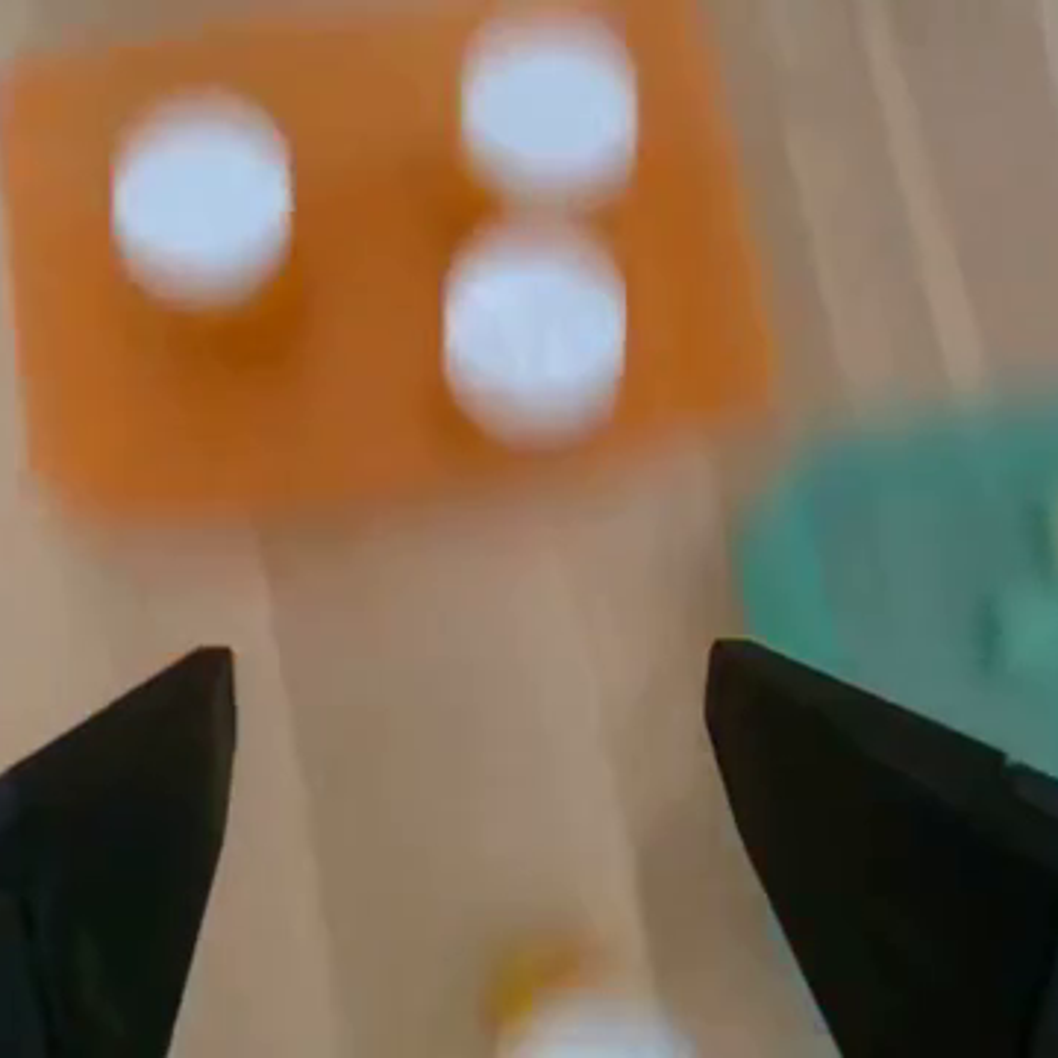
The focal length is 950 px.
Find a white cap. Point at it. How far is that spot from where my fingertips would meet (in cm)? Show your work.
Where the fingertips would meet: pixel (485, 690), depth ≈ 10.9 cm
White cap: pixel (204, 171), depth ≈ 23.2 cm
Ahead = object depth − fingertip depth = 23.2 − 10.9 = 12.3 cm
Right of the fingertips ≈ -5.7 cm
Down from the fingertips ≈ -10.6 cm
Distance = √(ahead² + right² + down²) = √(12.3² + (-5.7)² + (-10.6)²) = 17.2 cm
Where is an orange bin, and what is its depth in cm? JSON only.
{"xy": [186, 427], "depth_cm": 29.2}
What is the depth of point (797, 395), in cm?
29.6
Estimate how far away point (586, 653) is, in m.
0.285
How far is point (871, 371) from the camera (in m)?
0.297
